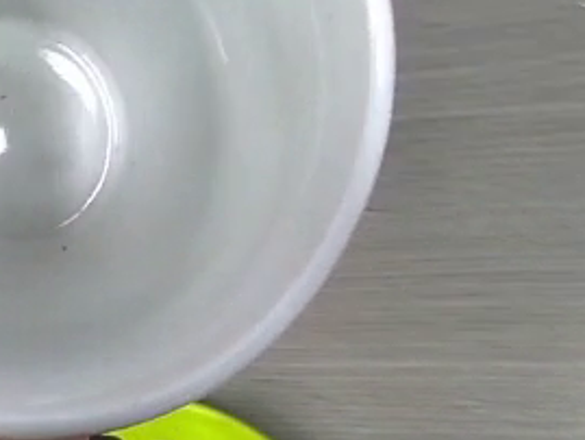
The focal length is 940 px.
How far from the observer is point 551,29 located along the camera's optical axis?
34.9cm

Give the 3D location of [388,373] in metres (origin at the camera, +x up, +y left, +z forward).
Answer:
(-0.053, -0.032, 0.338)

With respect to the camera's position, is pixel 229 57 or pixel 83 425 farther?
pixel 229 57

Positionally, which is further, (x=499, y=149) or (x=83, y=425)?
(x=499, y=149)

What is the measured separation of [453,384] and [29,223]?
8.75 inches

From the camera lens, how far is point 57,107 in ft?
0.47

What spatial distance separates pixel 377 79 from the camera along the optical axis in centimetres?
10.6

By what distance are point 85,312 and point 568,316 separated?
24.3 centimetres

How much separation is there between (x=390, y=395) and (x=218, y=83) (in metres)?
0.23

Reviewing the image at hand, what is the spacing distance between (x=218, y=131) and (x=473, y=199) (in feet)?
0.73

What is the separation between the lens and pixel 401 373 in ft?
1.11

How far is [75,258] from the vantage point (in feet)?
0.45

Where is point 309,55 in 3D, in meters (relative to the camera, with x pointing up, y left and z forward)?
(0.019, -0.001, 0.114)

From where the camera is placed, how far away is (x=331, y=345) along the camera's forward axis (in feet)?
1.12

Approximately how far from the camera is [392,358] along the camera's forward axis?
13.32 inches

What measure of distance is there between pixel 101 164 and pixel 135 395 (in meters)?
0.06

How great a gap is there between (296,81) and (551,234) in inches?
9.40

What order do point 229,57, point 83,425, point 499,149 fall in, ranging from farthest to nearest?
point 499,149, point 229,57, point 83,425

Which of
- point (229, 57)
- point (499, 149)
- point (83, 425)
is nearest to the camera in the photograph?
point (83, 425)

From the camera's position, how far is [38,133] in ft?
0.47

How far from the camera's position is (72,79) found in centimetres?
14.2

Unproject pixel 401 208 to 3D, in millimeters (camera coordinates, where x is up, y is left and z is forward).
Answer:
(3, -35, 345)
